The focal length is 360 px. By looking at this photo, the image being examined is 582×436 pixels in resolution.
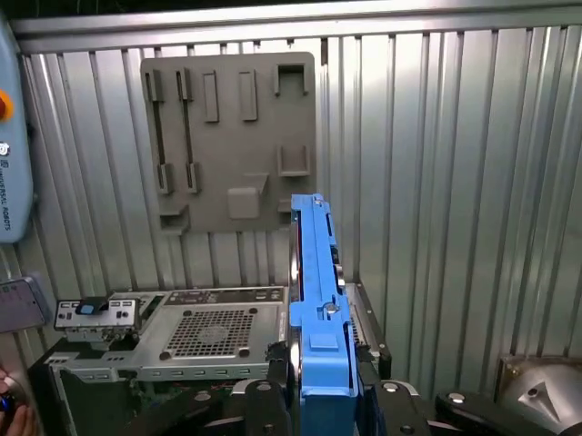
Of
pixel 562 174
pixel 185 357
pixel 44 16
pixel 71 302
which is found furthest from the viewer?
pixel 562 174

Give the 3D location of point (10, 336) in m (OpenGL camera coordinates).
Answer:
(-0.430, -0.175, -0.545)

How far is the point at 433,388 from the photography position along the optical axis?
0.561 m

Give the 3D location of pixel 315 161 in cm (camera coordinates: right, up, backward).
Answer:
(3.1, 7.7, -45.4)

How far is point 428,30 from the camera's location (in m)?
0.417

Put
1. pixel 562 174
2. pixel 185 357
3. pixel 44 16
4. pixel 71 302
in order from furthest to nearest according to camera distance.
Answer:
pixel 562 174
pixel 44 16
pixel 71 302
pixel 185 357

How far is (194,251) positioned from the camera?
1.643ft

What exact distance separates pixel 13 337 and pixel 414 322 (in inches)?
23.96

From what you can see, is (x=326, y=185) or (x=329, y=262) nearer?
(x=329, y=262)

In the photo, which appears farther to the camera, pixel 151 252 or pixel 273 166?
pixel 151 252

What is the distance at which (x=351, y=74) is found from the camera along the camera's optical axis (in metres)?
0.433

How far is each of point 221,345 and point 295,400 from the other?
271mm

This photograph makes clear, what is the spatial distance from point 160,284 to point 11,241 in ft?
0.642

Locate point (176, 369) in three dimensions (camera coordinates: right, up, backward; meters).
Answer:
(-0.112, -0.144, -0.350)

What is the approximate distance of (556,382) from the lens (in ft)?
1.668

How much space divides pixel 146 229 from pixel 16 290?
212 millimetres

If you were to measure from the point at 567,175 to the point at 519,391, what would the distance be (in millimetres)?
319

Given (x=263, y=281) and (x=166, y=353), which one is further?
(x=263, y=281)

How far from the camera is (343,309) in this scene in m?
0.150

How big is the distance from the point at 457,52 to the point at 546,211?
24.3 cm

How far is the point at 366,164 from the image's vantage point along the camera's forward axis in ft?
1.522

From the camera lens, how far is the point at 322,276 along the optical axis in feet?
0.551

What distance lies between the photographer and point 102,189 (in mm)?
477
